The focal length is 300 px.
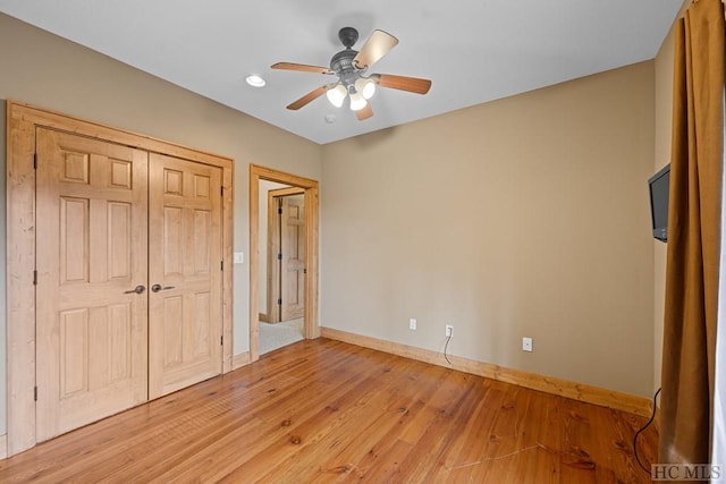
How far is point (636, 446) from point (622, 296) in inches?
40.3

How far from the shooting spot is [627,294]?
92.7 inches

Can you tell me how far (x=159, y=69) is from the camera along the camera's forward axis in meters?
2.44

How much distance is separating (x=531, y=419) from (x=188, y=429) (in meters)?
2.51

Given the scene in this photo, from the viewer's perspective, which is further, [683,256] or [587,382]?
[587,382]

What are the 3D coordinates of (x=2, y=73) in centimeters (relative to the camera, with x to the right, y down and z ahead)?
(-219, -103, 183)

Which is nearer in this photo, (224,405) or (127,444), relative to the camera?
(127,444)

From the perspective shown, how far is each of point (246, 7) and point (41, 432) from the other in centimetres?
300

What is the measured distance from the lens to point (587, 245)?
8.23ft

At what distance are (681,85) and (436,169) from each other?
2.14 metres

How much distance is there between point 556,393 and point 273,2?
3606mm

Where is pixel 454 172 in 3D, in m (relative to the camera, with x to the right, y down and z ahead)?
(0.97, -0.73, 3.19)

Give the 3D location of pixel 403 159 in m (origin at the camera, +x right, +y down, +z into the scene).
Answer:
(0.47, -0.98, 3.55)

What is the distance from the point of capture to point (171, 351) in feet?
8.76

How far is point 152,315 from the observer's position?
99.9 inches

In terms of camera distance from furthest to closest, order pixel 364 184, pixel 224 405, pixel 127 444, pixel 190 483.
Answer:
pixel 364 184 → pixel 224 405 → pixel 127 444 → pixel 190 483

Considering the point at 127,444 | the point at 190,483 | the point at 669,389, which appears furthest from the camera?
the point at 127,444

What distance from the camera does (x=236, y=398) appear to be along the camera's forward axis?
2574mm

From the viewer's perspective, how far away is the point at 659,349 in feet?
7.11

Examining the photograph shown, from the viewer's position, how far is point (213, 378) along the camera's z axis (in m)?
2.95

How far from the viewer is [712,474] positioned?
3.32ft

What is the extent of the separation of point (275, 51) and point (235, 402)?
2.78 m

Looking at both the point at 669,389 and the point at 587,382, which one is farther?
the point at 587,382
